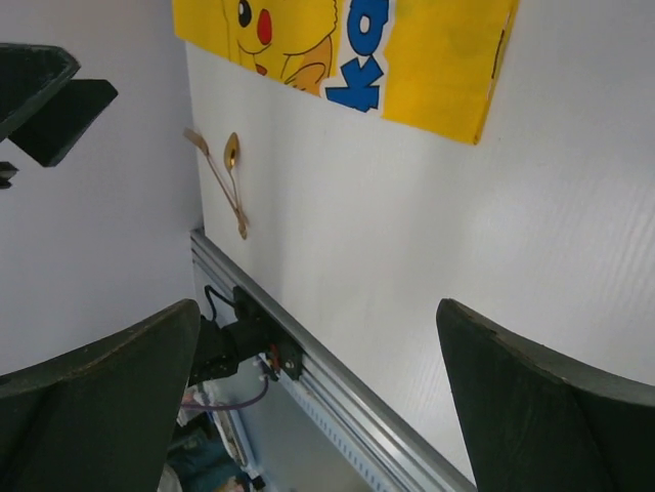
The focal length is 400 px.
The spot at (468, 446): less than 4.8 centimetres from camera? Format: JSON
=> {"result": false}
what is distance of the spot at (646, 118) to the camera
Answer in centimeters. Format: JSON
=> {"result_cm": 20.0}
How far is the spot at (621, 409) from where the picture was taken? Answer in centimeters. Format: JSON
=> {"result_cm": 5.8}
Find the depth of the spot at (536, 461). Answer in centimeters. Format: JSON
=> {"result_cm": 8.1}
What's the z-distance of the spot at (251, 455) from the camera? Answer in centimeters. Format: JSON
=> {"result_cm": 90.3}
